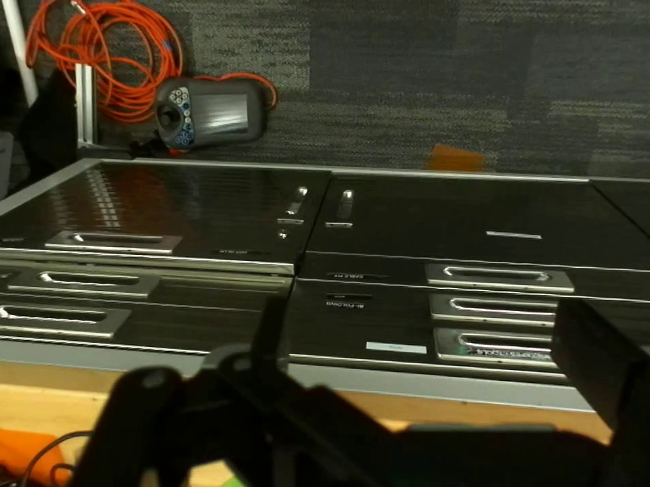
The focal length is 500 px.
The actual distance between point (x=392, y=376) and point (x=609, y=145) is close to 1036 mm.
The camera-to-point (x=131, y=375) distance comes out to 108 mm.
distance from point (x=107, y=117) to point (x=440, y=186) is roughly 898 mm
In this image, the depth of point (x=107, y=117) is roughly 1344 mm.
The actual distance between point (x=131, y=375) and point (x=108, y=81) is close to 1372 mm.
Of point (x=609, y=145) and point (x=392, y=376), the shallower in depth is point (x=392, y=376).
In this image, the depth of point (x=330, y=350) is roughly 574 mm.
